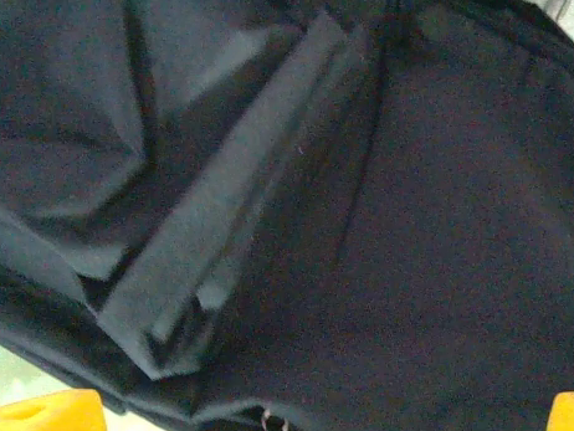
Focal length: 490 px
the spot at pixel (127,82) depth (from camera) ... 25.3 cm
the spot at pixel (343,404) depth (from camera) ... 19.6 cm
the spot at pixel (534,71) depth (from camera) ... 27.1 cm
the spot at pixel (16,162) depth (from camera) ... 23.1 cm
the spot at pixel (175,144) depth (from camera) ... 24.8 cm
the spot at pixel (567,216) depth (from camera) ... 22.4 cm
